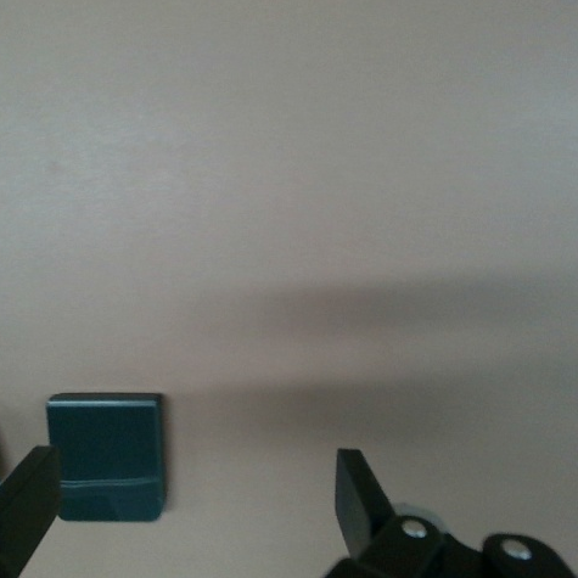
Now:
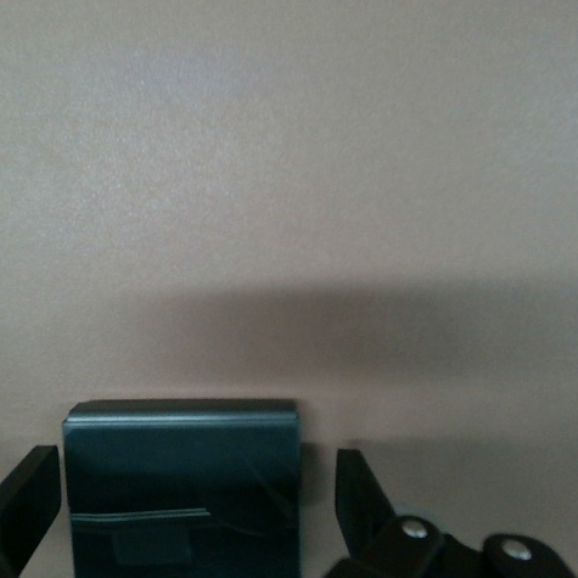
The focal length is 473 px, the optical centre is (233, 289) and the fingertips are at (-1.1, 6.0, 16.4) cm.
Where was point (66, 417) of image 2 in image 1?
[48, 402]
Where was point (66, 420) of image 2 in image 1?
[48, 404]
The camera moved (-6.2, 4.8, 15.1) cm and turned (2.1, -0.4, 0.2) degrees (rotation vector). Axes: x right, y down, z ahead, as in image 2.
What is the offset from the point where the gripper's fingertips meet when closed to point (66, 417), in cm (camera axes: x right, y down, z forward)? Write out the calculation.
Same point in image 1: (48, 402)
Lens distortion: small, but the parallax is too slight for a reliable depth
Estimated depth ≈ 14.5 cm
Right of the camera = (x - centre x) · depth / focal length = (66 - 233) · 14.5 / 473 = -5.1 cm
Down from the camera = (y - centre y) · depth / focal length = (417 - 289) · 14.5 / 473 = 3.9 cm
From the fingertips = (right, down, depth) - fingertips = (-5.1, 3.9, 14.5) - (-1.1, 6.0, 16.4) = (-4.0, -2.1, -1.9) cm
Between the fingers? no
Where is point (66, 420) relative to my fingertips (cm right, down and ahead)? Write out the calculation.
Same point in image 1: (48, 404)
Lens distortion: small, but the parallax is too slight for a reliable depth
Estimated depth ≈ 14.4 cm
Right of the camera = (x - centre x) · depth / focal length = (66 - 233) · 14.4 / 473 = -5.1 cm
Down from the camera = (y - centre y) · depth / focal length = (420 - 289) · 14.4 / 473 = 4.0 cm
From the fingertips = (right, down, depth) - fingertips = (-5.1, 4.0, 14.4) - (-1.1, 6.0, 16.4) = (-4.0, -2.0, -2.0) cm
Between the fingers? no
